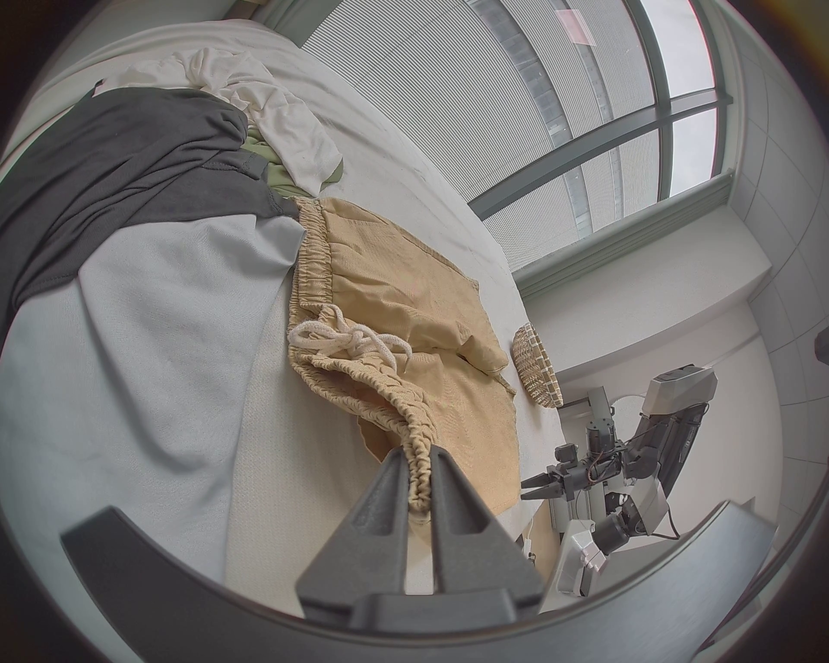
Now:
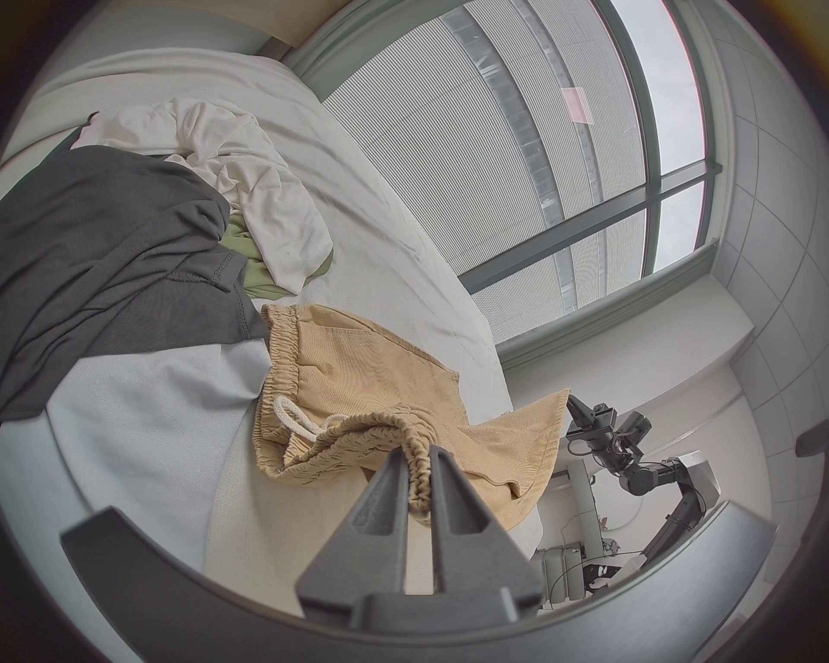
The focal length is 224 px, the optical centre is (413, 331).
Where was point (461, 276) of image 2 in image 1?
[470, 203]
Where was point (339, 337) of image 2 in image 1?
[362, 228]
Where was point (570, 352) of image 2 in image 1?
[587, 279]
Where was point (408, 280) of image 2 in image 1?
[417, 195]
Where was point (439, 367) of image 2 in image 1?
[458, 273]
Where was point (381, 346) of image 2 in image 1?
[401, 240]
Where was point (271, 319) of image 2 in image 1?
[299, 204]
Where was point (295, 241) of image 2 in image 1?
[309, 149]
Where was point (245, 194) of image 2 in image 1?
[257, 112]
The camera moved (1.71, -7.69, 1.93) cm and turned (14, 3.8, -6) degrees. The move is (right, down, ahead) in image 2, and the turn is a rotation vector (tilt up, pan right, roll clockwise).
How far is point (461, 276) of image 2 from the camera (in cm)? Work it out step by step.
Same point in image 1: (470, 203)
Lens distortion: too large to triangulate
Depth by eye ≈ 150.8 cm
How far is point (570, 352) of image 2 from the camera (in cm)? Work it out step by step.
Same point in image 1: (587, 279)
Lens distortion: too large to triangulate
Depth by eye ≈ 182.5 cm
